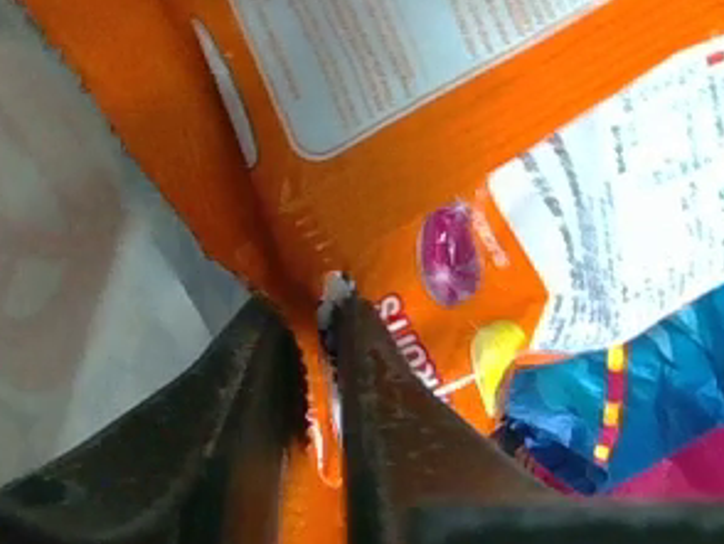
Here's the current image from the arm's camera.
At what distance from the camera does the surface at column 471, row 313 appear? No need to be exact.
About 0.15 meters from the camera.
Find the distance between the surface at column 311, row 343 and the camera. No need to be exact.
Close to 0.14 meters.
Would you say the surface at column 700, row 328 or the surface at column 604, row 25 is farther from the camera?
Farther: the surface at column 700, row 328
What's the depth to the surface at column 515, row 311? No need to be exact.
It's 0.16 meters away.
